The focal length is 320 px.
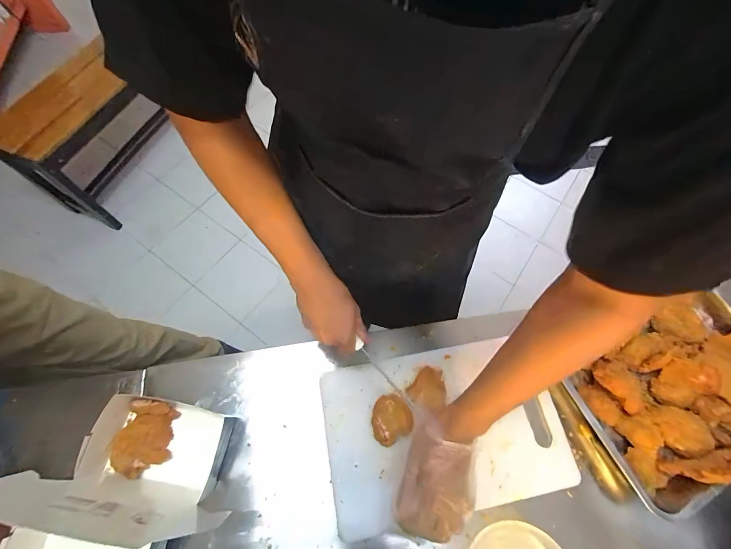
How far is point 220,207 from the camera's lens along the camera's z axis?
1.66m

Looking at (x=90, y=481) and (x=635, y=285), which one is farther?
(x=90, y=481)

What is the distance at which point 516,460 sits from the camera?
20.71 inches

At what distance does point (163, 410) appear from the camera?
1.711ft

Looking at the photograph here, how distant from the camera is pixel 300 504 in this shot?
0.50 meters

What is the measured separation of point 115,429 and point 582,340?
666mm

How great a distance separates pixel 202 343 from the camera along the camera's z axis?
3.770 ft

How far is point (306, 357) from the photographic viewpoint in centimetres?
63.7

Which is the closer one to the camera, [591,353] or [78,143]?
[591,353]

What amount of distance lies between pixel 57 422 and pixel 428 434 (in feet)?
2.44

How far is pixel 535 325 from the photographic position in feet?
1.21

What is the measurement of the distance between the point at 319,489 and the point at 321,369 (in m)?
0.20

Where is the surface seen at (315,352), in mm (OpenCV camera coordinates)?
(-102, 160, 645)

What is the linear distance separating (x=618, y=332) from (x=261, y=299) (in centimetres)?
139.2

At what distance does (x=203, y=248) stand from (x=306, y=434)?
127.3 cm

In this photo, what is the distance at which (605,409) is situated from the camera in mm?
530

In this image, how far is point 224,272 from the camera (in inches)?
59.48

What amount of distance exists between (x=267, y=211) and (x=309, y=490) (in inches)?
17.58

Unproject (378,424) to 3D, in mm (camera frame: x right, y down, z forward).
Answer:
(22, 246, 522)

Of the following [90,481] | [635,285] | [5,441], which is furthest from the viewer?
[5,441]

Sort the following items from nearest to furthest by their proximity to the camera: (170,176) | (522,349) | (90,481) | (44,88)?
(522,349) < (90,481) < (44,88) < (170,176)

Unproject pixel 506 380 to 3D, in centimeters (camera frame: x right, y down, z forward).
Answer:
(17.1, 12.9, 38.6)
